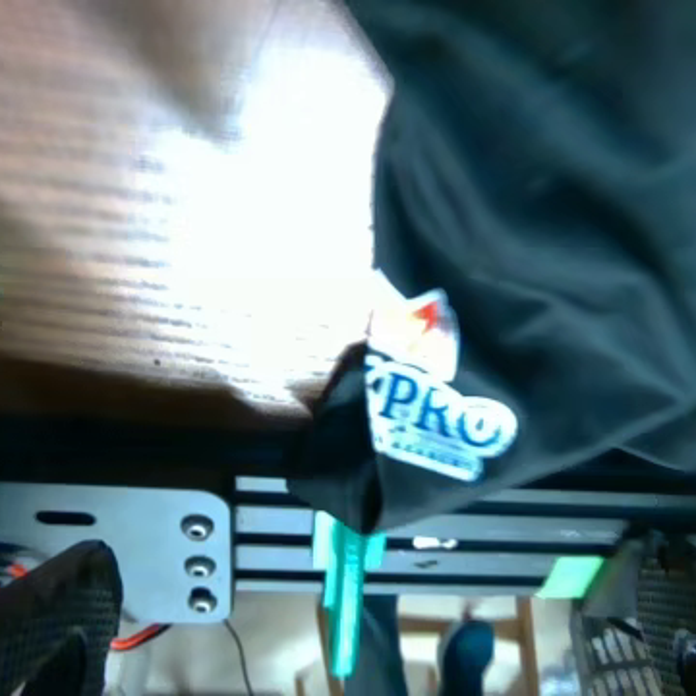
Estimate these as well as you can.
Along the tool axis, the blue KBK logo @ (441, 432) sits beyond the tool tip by 6.9 centimeters.
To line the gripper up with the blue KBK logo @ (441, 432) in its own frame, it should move 1.7 centimeters right and 2.1 centimeters down.
